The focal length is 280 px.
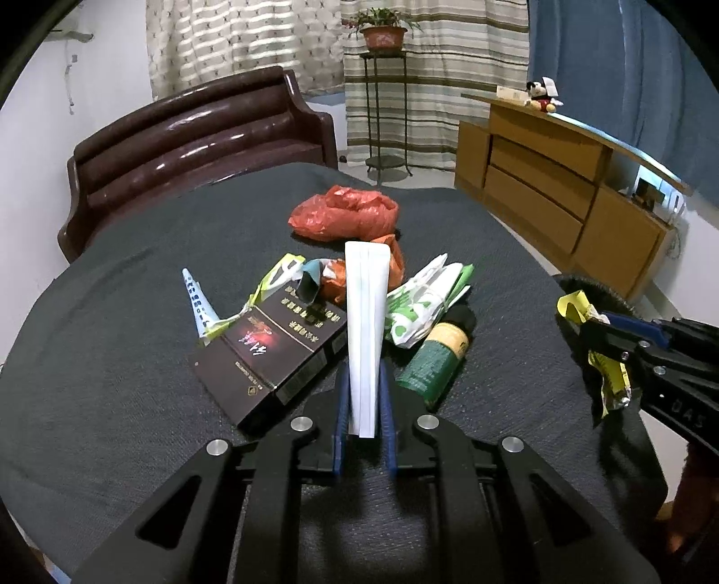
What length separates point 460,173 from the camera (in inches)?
60.65

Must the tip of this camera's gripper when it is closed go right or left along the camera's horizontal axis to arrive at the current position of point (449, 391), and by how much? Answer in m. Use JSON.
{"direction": "right", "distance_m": 0.046}

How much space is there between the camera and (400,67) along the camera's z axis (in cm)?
133.3

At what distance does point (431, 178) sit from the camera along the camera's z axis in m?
1.806

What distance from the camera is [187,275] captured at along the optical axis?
0.619 ft

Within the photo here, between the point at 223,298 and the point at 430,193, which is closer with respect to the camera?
the point at 223,298

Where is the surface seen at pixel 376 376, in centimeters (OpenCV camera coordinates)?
(0.5, 3.1, 11.4)

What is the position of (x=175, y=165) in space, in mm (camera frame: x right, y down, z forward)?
(-1247, -907, 1347)

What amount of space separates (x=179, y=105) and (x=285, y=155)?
969 millimetres

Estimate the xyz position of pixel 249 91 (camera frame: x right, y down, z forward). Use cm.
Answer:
(-83.7, -153.2, 143.9)

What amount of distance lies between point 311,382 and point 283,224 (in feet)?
0.609

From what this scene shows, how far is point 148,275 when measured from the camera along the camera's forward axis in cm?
22.9

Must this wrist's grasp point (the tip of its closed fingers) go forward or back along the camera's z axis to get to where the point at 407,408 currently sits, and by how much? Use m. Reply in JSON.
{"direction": "back", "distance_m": 0.045}

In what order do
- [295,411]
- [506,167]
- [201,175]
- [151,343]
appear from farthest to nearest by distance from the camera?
[201,175] → [506,167] → [151,343] → [295,411]

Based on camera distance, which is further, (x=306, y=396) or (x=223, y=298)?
(x=223, y=298)

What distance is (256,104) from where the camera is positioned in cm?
149.7

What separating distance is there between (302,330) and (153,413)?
0.115 meters

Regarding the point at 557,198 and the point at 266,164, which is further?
the point at 266,164

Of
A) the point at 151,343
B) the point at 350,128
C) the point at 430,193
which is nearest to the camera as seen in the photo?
the point at 151,343

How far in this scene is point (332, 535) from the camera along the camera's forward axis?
3.50 inches

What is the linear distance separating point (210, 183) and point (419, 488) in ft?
5.299

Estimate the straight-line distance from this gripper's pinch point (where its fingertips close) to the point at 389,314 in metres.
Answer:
0.037

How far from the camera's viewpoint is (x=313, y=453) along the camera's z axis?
0.067 metres

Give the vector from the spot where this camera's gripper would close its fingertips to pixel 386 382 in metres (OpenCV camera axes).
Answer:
(0.009, -0.005, -0.030)

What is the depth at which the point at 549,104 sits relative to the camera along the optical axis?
807 millimetres

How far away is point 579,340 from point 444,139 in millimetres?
2058

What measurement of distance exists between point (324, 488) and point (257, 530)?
0.256 feet
